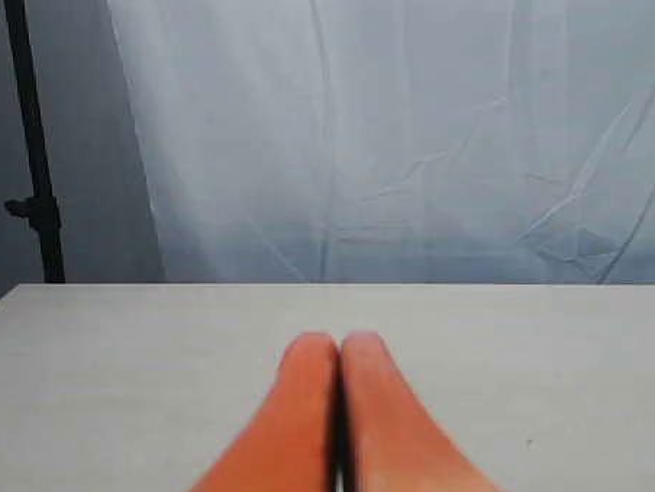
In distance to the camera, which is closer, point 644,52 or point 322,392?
point 322,392

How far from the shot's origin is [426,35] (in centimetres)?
66.9

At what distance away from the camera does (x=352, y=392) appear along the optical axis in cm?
9.7

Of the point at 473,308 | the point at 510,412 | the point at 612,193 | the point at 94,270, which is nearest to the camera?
the point at 510,412

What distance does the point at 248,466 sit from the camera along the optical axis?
7.9cm

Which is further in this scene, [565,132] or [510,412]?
[565,132]

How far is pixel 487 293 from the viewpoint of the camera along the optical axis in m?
0.676

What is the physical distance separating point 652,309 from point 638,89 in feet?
0.678

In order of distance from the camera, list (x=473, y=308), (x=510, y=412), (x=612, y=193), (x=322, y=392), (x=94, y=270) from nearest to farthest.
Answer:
(x=322, y=392)
(x=510, y=412)
(x=473, y=308)
(x=612, y=193)
(x=94, y=270)

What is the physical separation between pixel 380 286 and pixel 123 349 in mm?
245

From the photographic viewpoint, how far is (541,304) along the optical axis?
0.652 meters

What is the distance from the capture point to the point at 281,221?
779mm

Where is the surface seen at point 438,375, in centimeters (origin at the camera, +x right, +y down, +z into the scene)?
(8.5, 9.8, 55.4)

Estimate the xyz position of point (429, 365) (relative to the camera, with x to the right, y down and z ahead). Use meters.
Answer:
(0.080, 0.093, 0.567)

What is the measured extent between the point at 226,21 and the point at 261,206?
0.199 meters

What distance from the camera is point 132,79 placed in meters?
0.729

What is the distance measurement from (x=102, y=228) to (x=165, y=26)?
250mm

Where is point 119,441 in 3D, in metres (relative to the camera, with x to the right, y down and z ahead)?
(-0.142, 0.133, 0.503)

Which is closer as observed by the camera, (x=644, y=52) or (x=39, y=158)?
(x=644, y=52)

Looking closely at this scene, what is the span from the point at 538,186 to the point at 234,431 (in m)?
0.399

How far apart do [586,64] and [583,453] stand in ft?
1.210

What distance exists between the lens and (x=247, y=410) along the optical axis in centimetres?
52.6

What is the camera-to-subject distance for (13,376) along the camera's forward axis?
0.586 m
